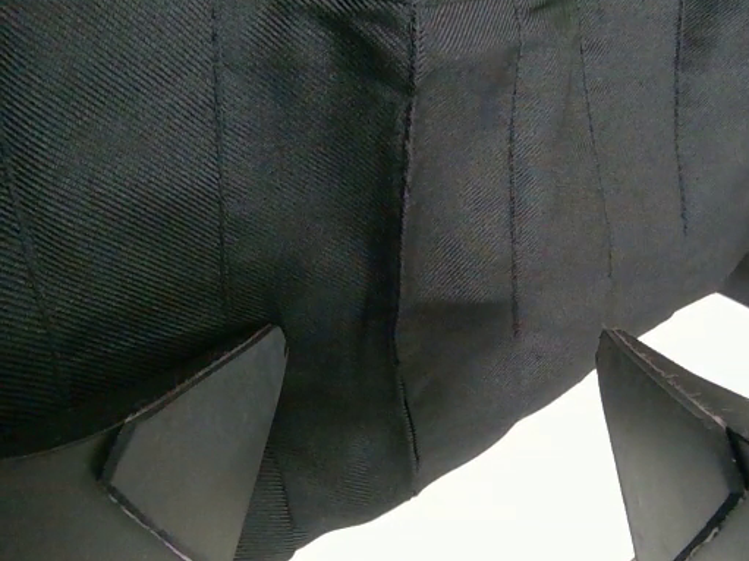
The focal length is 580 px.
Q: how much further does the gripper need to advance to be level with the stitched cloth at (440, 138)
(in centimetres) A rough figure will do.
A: around 4 cm
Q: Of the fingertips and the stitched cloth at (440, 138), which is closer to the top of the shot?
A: the stitched cloth at (440, 138)
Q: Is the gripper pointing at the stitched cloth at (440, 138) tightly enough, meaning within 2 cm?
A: no
